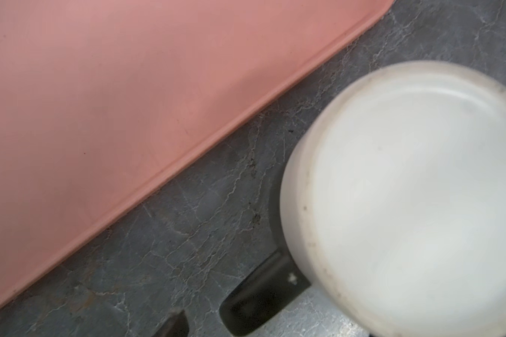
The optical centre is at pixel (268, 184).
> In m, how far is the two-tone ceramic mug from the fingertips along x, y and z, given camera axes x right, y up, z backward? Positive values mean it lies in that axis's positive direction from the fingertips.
(0.038, 0.045, 0.030)
